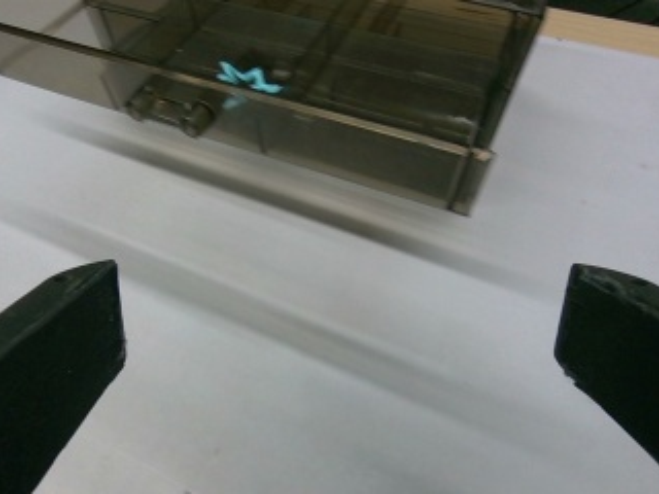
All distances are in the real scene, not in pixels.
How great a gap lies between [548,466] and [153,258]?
0.197 m

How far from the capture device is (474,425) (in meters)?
0.183

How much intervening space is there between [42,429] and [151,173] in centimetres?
22.0

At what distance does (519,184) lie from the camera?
0.263m

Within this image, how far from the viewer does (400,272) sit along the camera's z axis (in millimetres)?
225

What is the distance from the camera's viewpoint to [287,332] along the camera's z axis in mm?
204

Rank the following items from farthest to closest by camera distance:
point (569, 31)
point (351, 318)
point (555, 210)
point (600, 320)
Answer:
point (569, 31) → point (555, 210) → point (351, 318) → point (600, 320)

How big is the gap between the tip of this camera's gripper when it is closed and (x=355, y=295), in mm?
106

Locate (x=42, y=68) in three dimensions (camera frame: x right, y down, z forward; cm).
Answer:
(-12.5, -7.8, 18.5)

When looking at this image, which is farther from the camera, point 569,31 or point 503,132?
point 569,31

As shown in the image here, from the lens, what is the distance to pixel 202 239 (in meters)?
0.233

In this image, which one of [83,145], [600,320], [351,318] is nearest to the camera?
[600,320]

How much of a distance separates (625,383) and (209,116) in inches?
5.66

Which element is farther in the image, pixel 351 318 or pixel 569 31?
pixel 569 31

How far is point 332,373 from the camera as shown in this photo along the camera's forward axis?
19.3 centimetres

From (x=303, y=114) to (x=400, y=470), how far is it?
13.6cm

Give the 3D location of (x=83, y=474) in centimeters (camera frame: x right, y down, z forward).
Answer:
(-9.5, 8.8, 16.5)

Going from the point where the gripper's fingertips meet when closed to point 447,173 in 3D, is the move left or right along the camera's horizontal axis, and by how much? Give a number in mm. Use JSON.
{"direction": "right", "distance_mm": 37}

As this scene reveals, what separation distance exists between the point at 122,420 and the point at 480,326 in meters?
0.161

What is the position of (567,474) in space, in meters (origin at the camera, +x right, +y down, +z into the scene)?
(0.089, 0.086, 0.174)

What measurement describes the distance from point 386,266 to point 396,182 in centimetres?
7.8

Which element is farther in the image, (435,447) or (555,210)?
(555,210)

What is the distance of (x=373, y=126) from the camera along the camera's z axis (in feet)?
0.471

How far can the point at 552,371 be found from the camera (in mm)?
198

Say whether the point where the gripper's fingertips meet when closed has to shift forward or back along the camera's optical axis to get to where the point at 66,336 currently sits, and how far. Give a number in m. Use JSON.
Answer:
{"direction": "back", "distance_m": 0.046}

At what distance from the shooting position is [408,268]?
226 mm

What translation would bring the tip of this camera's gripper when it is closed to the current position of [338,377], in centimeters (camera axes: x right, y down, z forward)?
(0.3, 5.0, 8.0)
